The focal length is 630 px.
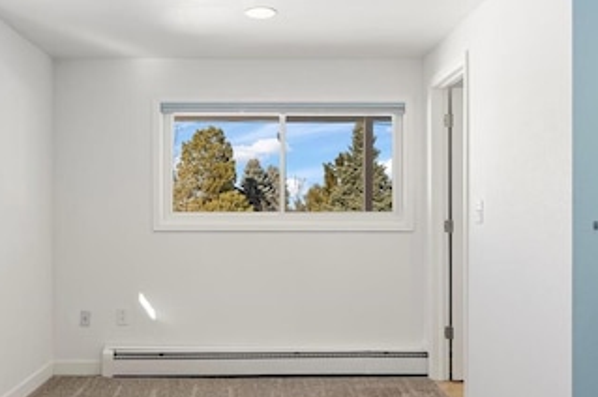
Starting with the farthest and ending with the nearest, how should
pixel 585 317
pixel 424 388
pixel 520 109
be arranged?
pixel 424 388 → pixel 520 109 → pixel 585 317

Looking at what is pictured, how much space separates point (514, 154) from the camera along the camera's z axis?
296 centimetres

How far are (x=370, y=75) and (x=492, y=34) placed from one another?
1.49 meters

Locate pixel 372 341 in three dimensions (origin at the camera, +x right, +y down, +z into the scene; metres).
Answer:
(0.52, 1.04, 4.61)

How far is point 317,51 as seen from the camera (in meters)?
4.43

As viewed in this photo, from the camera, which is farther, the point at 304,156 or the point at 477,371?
the point at 304,156

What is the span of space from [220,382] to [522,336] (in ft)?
7.09

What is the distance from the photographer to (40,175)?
13.9ft

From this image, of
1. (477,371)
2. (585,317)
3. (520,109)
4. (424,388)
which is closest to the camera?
(585,317)

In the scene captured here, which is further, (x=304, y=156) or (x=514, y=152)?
(x=304, y=156)

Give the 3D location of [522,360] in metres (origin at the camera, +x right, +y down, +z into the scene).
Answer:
(0.98, 0.72, 2.86)

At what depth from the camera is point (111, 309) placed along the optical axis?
14.7ft

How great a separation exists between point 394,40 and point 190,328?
2444mm

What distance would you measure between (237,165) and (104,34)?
1.38m

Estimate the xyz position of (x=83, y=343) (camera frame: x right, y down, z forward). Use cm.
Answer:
(-156, 105, 444)

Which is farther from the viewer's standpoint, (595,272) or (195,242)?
(195,242)

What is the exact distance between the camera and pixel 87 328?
4.45m

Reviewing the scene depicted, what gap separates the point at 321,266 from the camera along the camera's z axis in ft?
15.1

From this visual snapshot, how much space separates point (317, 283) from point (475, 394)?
1.46 meters

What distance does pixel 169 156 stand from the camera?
4690 mm

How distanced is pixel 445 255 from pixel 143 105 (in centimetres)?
240

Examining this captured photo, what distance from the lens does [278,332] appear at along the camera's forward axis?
4.57 m

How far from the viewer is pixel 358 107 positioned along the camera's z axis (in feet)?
15.5
